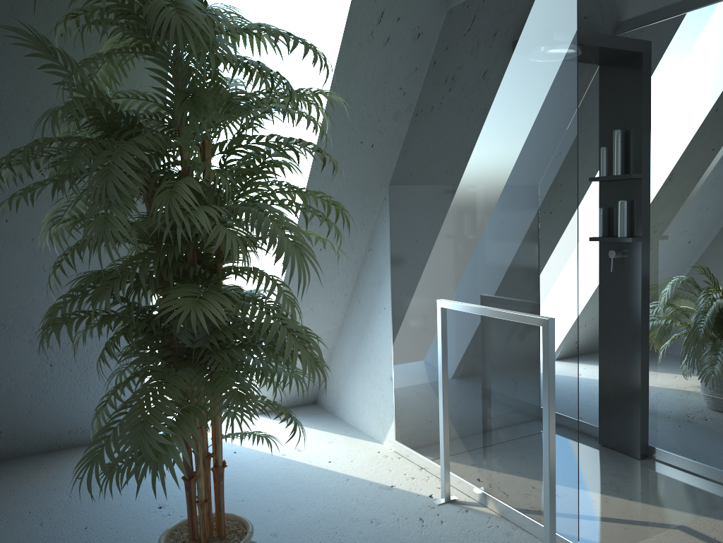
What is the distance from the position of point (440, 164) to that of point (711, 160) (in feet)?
3.80

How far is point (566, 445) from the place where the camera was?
7.14 ft

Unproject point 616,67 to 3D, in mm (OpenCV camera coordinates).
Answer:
(1222, -978, 3006)

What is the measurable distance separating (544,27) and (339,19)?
0.82 meters

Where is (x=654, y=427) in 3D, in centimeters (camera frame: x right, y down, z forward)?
(141, 75, 303)

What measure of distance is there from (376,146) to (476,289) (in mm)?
859

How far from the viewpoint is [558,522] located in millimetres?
2235

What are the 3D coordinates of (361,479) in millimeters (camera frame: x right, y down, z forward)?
(2, 964, 2903)

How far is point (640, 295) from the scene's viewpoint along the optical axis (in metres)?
2.97

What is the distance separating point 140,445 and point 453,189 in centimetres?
168

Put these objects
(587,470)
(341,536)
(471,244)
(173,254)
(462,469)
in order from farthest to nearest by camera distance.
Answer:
(587,470), (462,469), (471,244), (341,536), (173,254)

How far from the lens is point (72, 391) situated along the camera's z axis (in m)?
3.17

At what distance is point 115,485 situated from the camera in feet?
9.61

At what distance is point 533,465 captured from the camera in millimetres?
2331

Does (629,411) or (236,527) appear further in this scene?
(629,411)

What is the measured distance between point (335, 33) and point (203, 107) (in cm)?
110

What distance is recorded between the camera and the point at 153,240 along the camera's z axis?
1740 millimetres

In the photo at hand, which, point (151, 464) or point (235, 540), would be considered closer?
point (151, 464)

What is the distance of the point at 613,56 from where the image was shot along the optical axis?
9.60ft

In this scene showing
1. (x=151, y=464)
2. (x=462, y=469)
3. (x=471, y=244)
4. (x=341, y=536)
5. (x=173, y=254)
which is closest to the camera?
(x=151, y=464)

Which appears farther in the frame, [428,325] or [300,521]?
[428,325]

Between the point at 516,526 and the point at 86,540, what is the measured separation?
1.66 meters

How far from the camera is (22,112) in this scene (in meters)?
2.20
